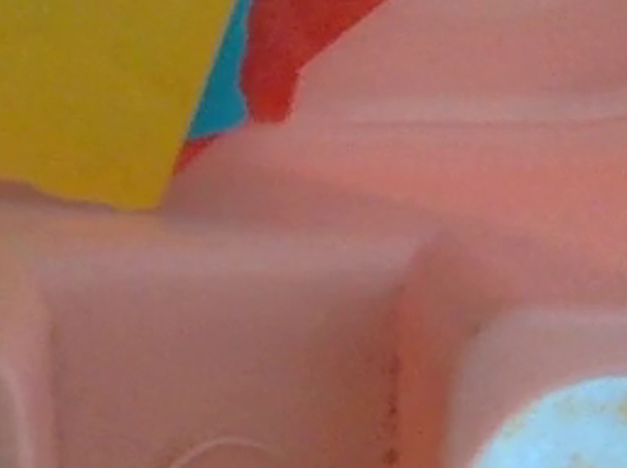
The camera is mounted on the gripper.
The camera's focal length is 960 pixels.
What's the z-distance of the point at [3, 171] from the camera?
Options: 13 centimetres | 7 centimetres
7 centimetres
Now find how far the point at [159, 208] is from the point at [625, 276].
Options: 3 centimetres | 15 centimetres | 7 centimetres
3 centimetres
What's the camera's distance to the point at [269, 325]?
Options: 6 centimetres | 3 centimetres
6 centimetres
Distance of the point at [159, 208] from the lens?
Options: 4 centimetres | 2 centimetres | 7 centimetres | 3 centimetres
7 centimetres
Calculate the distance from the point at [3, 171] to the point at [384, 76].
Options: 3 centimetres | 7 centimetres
3 centimetres
